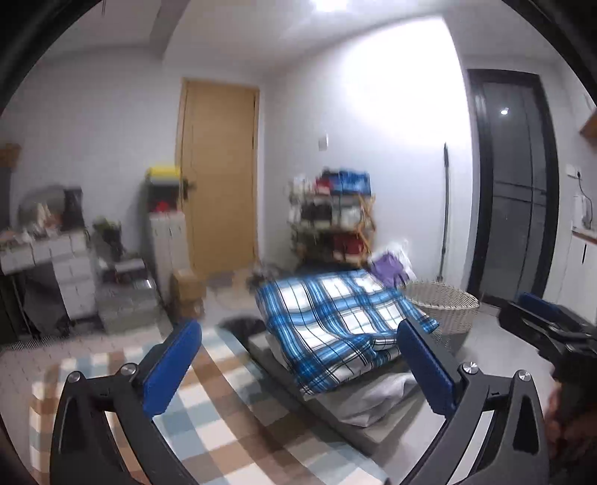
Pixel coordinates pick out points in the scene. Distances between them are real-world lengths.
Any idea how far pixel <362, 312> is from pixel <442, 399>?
It's about 37.7 centimeters.
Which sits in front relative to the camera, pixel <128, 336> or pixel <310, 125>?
The closer one is pixel <128, 336>.
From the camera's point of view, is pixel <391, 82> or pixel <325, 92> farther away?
Pixel <325, 92> is farther.
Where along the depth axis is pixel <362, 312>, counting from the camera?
About 42.8 centimeters from the camera.
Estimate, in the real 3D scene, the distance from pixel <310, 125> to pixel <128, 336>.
It's about 222.0 centimeters.
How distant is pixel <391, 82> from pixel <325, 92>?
Estimated: 63.7 centimeters.
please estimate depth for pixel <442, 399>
Close to 6.2 centimeters.
